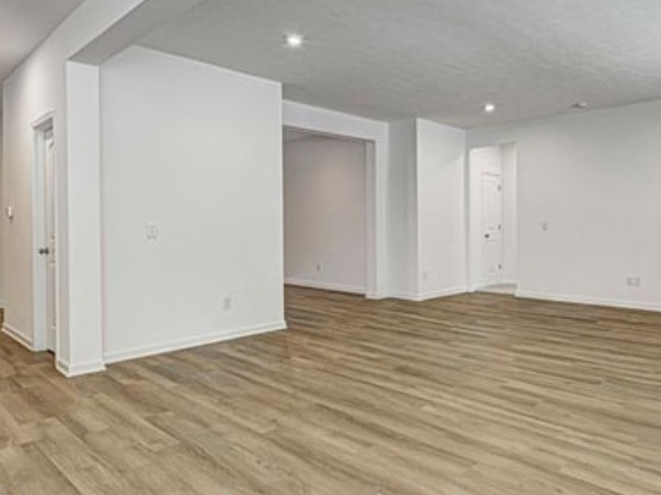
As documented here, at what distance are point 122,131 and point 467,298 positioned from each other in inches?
202

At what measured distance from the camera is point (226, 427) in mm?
3239

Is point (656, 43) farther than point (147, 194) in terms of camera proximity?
No

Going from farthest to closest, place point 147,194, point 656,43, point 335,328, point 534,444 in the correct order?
point 335,328 → point 147,194 → point 656,43 → point 534,444

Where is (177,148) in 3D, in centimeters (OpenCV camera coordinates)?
(-139, -94, 508)

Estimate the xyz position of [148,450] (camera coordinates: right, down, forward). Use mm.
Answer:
(-923, 1061, 2996)

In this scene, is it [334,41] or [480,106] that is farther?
[480,106]

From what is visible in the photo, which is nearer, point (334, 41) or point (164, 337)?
point (334, 41)

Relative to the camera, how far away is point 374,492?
234 centimetres

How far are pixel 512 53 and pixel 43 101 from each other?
4.18 metres

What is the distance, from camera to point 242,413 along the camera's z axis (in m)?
3.44

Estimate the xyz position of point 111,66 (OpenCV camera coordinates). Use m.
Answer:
(-1.81, -1.56, 4.68)

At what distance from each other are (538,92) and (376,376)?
12.7ft

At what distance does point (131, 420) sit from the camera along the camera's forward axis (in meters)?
3.45

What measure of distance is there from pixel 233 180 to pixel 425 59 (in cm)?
228

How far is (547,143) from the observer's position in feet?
23.1

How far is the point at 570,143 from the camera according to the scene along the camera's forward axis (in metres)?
6.77

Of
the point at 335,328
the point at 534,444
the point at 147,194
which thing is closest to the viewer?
the point at 534,444

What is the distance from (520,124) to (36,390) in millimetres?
6569

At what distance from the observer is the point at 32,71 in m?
5.21

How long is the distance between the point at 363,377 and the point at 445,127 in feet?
16.7

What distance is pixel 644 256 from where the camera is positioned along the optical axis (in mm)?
6063

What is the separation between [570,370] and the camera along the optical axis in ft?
12.6
